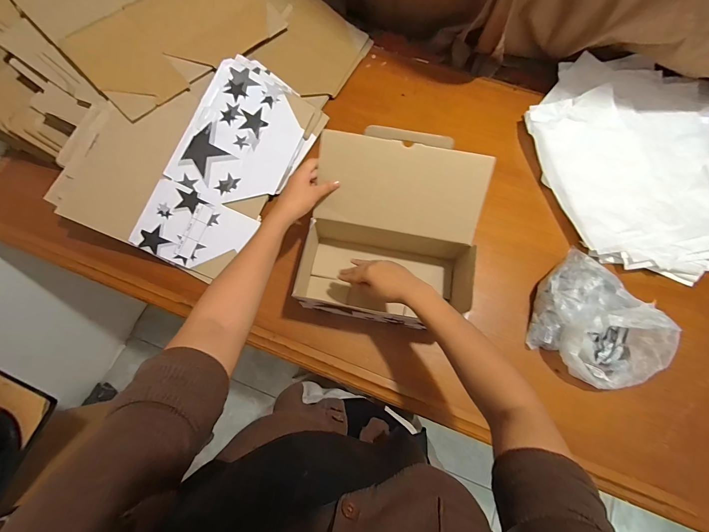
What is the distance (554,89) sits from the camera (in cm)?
71.2

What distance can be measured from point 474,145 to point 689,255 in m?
0.463

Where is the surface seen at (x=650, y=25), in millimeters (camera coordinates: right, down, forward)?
(543, -441, 572)

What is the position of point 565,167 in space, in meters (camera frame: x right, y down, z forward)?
(0.455, -0.212, 0.672)

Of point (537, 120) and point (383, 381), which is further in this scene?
point (537, 120)

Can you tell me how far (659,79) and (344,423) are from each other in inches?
38.63

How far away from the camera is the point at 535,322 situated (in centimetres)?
57.7

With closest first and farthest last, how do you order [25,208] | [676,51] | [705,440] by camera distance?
[705,440]
[676,51]
[25,208]

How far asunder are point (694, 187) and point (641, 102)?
0.721 feet

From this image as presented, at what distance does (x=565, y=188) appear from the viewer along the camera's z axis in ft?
2.152

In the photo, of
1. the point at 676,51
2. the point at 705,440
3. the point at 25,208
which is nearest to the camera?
the point at 705,440

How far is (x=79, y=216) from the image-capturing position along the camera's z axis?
0.583m

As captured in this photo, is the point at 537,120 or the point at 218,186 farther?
the point at 537,120

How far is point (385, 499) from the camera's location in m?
0.232

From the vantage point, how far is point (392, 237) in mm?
569

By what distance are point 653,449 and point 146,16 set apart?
120.0cm

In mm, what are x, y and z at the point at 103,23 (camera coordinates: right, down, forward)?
(-456, -439, 566)

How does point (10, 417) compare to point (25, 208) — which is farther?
point (25, 208)

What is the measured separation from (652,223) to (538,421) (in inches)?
22.47

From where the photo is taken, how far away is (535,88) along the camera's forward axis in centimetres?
76.6

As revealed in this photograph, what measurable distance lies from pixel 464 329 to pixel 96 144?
0.714 meters

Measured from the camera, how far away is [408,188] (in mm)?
524

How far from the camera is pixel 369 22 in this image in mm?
985
